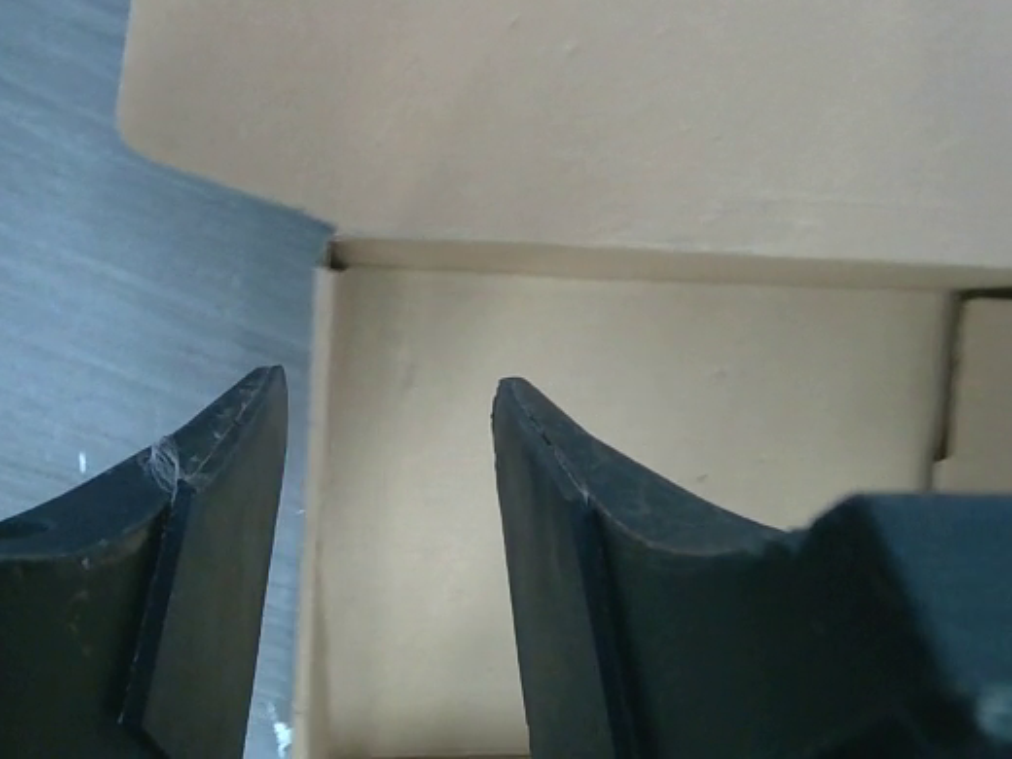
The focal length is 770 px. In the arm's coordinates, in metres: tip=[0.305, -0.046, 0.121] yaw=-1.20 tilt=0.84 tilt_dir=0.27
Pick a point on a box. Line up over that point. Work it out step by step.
Box: pixel (641, 108)
Going straight down, the gripper lands at: (350, 328)
Offset right in the picture ≈ 0.100 m
Offset up in the picture ≈ 0.077 m
Picture right, in the arm's axes = (cos(yaw), sin(yaw)) = (cos(-1.20), sin(-1.20)) = (0.362, -0.932)
Picture up, in the arm's axes = (-sin(yaw), cos(yaw)) = (0.932, 0.362)
Move = offset right × picture right + offset up × picture up = 0.100 × (0.362, -0.932) + 0.077 × (0.932, 0.362) = (0.108, -0.065) m
Goal = tip + move = (0.305, -0.046) + (0.108, -0.065) = (0.413, -0.111) m
Length of the move = √(0.108² + (-0.065)²) = 0.126 m
Already lined up (within 0.02 m)? 0.126 ≥ 0.02, so no
